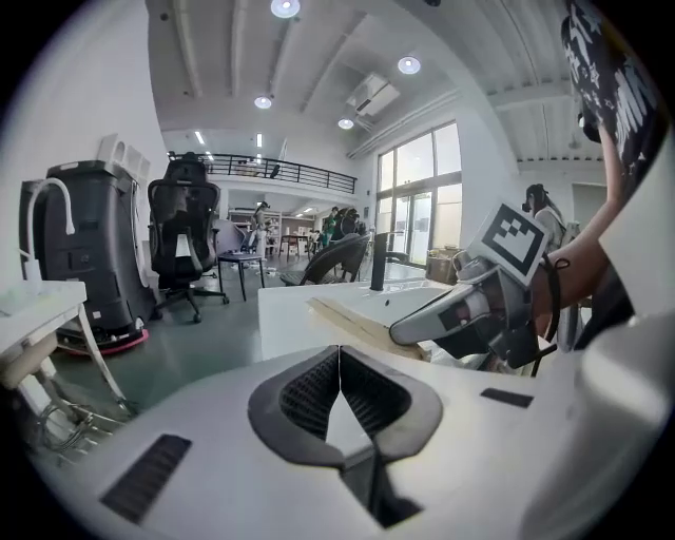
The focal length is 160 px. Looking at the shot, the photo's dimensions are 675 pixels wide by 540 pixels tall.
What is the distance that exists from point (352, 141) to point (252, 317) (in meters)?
7.845

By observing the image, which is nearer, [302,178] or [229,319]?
[229,319]

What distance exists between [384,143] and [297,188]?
3.657 m

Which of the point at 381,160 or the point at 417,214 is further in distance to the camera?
the point at 381,160

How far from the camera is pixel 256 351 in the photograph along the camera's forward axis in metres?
0.783

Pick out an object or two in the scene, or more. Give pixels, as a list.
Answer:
- board [359,323]

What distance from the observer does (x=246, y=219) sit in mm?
5670

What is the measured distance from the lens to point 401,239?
202.26 inches

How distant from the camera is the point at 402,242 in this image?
5.092 metres

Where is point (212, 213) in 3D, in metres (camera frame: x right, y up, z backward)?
(-0.913, 0.415, -0.974)

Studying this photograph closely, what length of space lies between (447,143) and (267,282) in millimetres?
5541

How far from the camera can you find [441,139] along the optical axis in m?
3.334

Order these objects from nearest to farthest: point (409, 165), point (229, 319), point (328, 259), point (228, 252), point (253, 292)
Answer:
1. point (328, 259)
2. point (229, 319)
3. point (228, 252)
4. point (253, 292)
5. point (409, 165)

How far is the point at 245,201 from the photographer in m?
5.564

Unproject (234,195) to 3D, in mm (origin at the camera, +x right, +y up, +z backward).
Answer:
(-3902, 2848, -5228)

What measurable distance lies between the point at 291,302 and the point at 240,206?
691.9 centimetres

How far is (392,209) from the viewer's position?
5313mm

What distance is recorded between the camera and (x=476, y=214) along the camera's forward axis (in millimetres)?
2702
